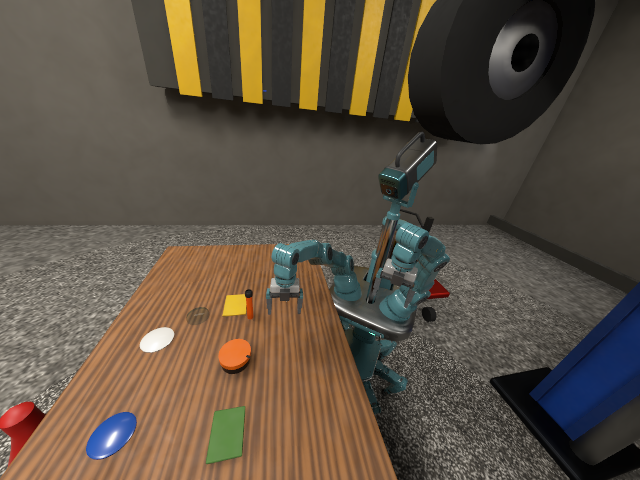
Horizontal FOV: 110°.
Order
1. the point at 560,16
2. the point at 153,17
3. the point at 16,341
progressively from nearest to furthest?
the point at 560,16 → the point at 16,341 → the point at 153,17

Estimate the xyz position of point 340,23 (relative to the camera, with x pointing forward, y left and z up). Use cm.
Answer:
(245.5, -22.5, 237.1)

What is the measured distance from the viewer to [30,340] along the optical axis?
1683 mm

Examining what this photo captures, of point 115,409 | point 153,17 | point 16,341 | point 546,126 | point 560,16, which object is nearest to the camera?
point 115,409

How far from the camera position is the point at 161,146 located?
2.945 m

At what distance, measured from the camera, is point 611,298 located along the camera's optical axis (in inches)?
113.71

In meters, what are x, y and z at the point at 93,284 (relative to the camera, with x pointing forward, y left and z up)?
(2.236, 2.260, -0.444)

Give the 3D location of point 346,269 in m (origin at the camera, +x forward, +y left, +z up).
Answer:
(1.193, -0.141, -0.157)

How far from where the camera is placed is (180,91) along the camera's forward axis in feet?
8.049

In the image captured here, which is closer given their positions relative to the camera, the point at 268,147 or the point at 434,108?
the point at 434,108

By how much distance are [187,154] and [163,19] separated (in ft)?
4.399

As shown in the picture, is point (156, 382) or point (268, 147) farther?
point (268, 147)

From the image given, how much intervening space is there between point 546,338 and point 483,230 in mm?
2832

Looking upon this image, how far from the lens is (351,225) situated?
13.505 ft

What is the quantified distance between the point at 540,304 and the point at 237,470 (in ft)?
11.459

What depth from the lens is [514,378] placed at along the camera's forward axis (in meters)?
1.728

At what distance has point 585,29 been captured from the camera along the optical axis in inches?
28.96

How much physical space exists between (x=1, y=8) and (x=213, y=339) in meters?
3.909

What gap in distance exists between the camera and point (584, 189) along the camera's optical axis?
362.1 cm

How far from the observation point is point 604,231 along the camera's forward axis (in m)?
3.414

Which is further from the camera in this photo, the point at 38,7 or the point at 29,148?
the point at 29,148

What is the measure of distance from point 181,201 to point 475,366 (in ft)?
13.103

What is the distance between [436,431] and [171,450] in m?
1.552
